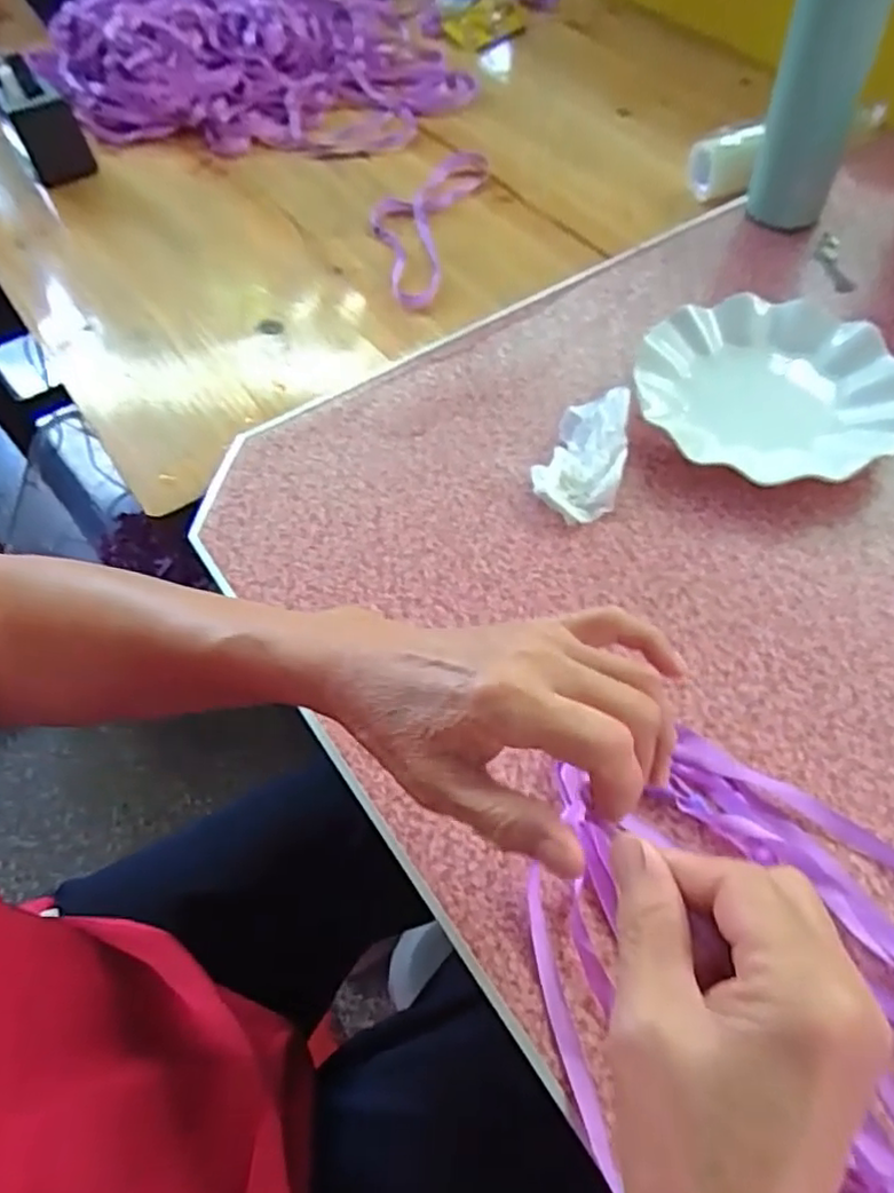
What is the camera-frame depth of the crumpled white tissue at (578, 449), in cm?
48.8
